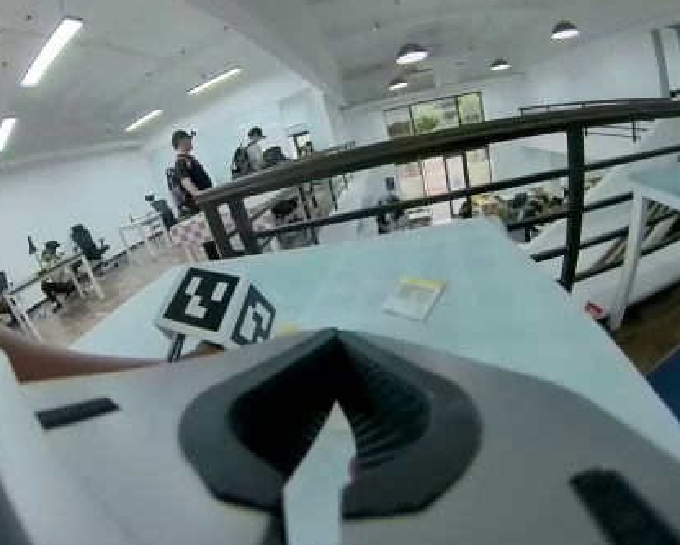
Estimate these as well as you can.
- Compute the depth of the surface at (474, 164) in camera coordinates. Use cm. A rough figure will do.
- Approximately 522cm.
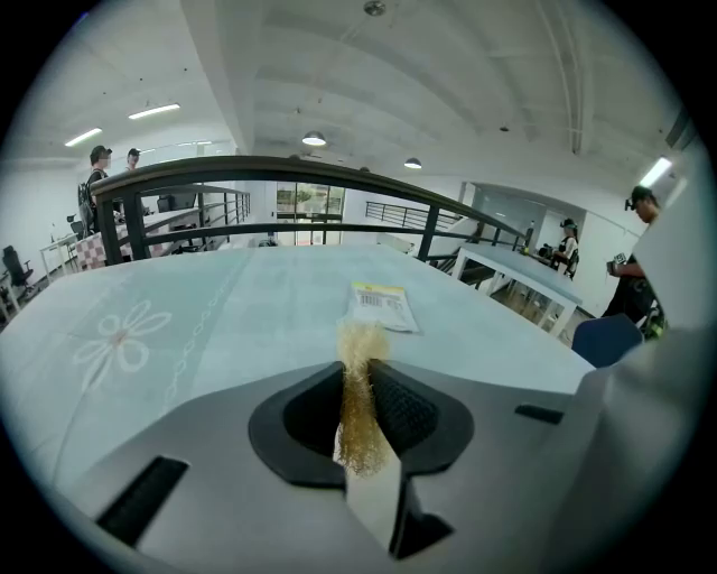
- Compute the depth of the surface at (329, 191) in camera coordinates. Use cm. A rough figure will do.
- Approximately 554cm.
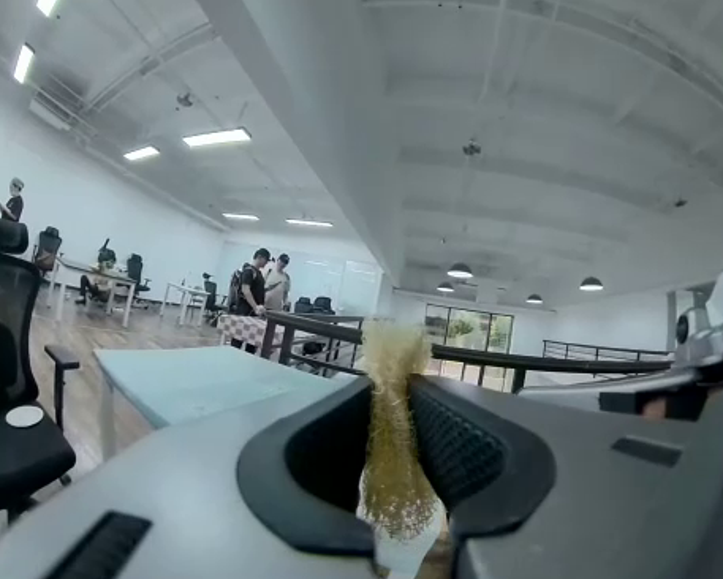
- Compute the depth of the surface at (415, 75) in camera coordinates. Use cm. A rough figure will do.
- Approximately 187cm.
